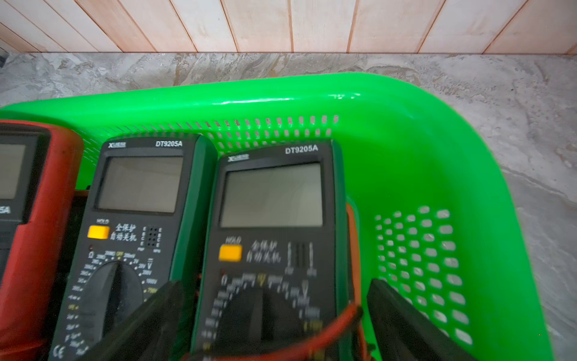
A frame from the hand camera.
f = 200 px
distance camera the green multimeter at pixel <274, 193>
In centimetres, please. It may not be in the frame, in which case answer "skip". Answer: It's roughly 12.0 cm from the lens.
